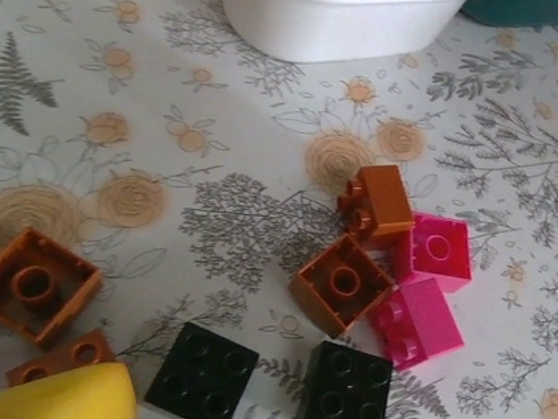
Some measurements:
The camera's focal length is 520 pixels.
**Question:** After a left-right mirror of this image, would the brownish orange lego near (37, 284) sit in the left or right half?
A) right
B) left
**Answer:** A

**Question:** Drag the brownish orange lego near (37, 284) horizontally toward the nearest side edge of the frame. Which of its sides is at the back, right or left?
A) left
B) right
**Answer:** B

